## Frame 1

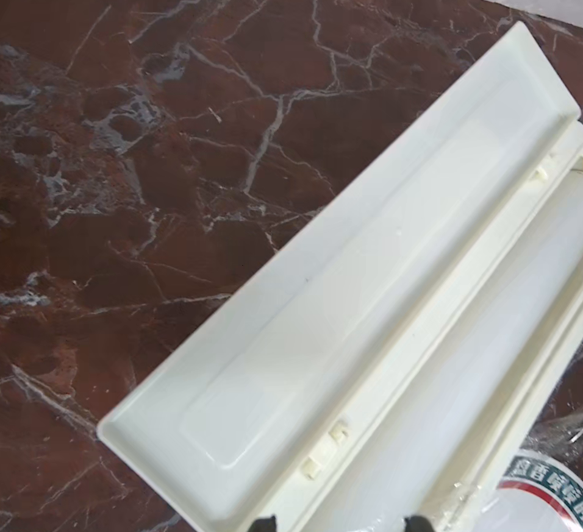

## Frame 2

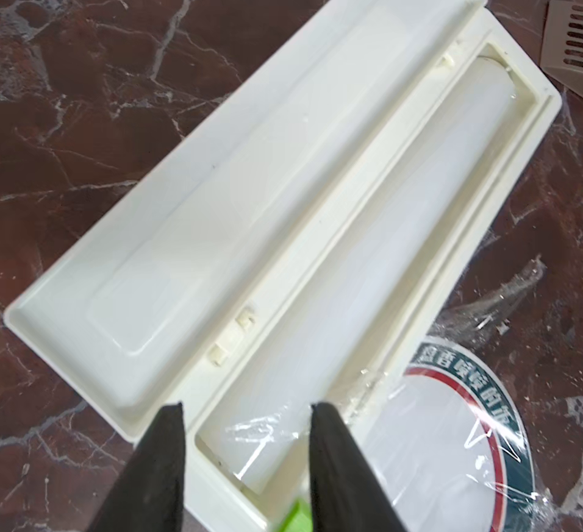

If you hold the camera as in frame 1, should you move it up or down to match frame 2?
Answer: down
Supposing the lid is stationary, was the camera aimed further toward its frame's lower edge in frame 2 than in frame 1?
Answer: yes
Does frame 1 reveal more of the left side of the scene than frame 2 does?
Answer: yes
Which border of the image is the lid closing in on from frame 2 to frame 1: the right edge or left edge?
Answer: right edge
